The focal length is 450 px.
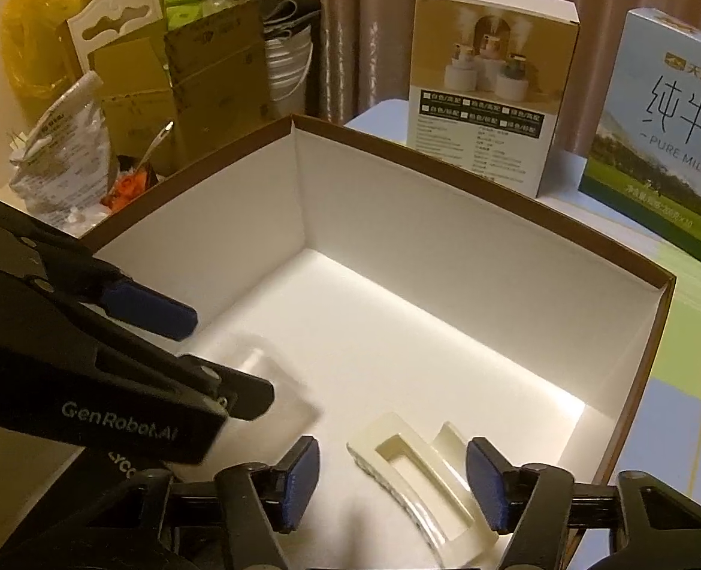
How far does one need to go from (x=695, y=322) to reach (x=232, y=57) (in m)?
1.090

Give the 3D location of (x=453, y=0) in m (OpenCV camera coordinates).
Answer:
(0.075, -0.230, 0.298)

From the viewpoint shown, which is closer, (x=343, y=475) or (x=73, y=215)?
(x=343, y=475)

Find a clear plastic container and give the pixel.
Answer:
(268,368)

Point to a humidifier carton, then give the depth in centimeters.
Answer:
(490, 93), 34.4 centimeters

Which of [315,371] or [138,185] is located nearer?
[315,371]

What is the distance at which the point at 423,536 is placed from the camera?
19.9cm

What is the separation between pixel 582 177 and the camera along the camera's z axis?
0.402 m

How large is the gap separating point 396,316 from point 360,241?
0.057m

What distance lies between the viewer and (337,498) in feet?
0.716

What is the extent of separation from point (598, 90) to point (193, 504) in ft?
4.452

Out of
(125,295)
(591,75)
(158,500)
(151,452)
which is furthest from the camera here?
(591,75)

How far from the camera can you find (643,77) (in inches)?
11.69

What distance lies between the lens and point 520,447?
231mm

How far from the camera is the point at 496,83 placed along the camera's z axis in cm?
33.5

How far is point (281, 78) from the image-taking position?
1225 millimetres

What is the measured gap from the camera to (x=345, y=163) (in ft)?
0.892

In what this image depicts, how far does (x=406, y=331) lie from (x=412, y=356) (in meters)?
0.020

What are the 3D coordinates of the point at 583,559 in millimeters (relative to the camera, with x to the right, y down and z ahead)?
(120, 141, 177)
